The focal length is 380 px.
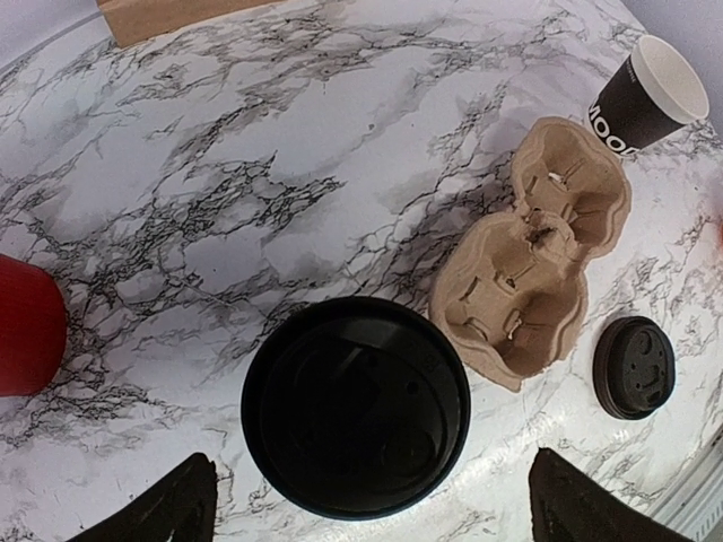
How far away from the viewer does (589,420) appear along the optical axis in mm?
259

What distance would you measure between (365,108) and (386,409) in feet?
0.799

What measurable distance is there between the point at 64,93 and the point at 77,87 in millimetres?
15

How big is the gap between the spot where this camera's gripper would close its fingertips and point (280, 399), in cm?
4.4

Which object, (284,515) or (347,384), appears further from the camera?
(284,515)

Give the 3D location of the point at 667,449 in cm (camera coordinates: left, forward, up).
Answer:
(-28.6, 26.3, -16.4)

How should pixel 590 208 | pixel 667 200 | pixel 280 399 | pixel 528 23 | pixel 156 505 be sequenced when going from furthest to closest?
pixel 528 23
pixel 667 200
pixel 590 208
pixel 280 399
pixel 156 505

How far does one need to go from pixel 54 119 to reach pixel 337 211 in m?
0.291

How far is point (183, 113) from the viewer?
0.882 feet

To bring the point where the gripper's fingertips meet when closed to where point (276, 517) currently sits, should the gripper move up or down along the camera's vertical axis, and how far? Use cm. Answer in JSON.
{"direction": "down", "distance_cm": 10.9}

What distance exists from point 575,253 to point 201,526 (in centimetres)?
27.0

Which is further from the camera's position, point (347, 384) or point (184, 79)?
point (184, 79)

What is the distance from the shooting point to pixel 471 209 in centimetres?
28.1

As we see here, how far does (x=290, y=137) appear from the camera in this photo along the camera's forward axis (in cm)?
27.5

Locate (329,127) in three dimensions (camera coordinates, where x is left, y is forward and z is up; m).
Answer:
(0.031, 0.281, 0.118)

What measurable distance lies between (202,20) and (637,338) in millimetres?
486

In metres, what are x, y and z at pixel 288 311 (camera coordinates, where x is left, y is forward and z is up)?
(0.053, 0.249, -0.022)

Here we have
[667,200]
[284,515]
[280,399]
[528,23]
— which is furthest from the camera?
[528,23]

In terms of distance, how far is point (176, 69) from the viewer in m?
0.277

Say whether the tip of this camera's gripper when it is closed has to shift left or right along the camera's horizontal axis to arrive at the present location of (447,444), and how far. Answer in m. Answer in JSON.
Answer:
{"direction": "right", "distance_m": 0.028}

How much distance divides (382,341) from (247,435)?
59 millimetres

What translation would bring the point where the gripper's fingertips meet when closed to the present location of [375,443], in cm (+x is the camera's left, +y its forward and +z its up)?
(-0.1, 3.1, -0.4)

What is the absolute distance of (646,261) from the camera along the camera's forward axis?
298mm

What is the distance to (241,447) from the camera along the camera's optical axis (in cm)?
22.6

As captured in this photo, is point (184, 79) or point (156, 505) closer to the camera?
point (156, 505)

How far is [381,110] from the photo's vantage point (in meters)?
0.290

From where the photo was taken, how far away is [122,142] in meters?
0.257
